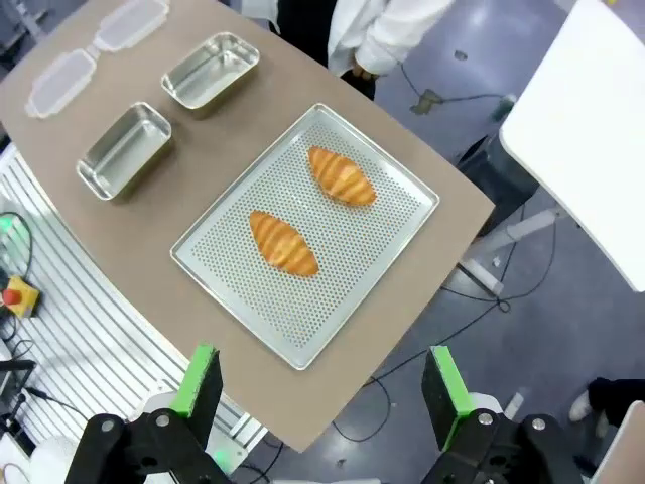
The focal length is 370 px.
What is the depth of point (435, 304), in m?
1.531
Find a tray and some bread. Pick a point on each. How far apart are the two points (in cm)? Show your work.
Tray: pixel (384, 233), depth ≈ 65.1 cm
Bread: pixel (283, 242), depth ≈ 58.4 cm
Gap across the image ≈ 17.4 cm
Depth gap = 65.1 - 58.4 = 6.7 cm
Distance = √(gap across the image² + depth gap²) = √(17.4² + 6.7²) = 18.6 cm
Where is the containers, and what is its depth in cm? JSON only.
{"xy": [124, 149], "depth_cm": 63.9}
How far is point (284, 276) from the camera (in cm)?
62.1
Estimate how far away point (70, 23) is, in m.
0.704
